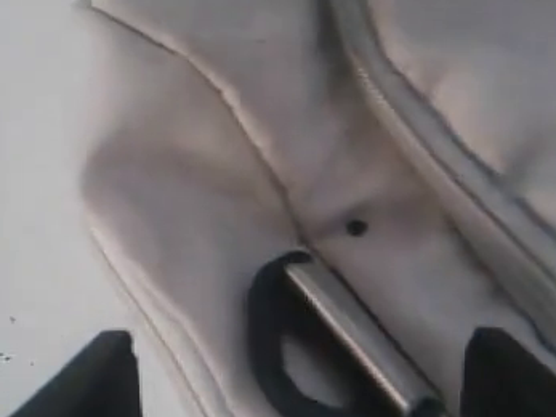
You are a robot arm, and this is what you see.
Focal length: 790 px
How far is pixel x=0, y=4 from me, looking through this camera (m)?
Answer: The camera is 0.332m from pixel x=0, y=4.
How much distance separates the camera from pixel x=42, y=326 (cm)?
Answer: Roughly 33.0cm from the viewpoint.
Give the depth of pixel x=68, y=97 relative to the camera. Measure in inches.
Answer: Roughly 12.9in from the viewpoint.
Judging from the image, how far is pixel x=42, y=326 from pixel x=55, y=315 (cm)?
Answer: About 0.7cm, straight-line.
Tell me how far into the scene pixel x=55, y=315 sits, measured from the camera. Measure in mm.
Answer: Its depth is about 329mm.
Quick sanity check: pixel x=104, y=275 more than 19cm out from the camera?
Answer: Yep.
